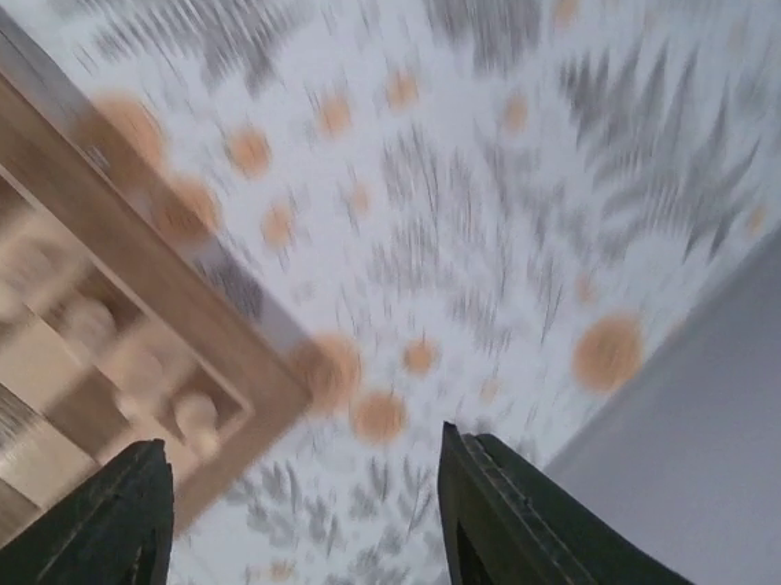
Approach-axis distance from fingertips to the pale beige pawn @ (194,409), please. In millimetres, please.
129 millimetres
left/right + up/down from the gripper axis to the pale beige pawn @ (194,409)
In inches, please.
2.1 inches to the left, 3.7 inches down
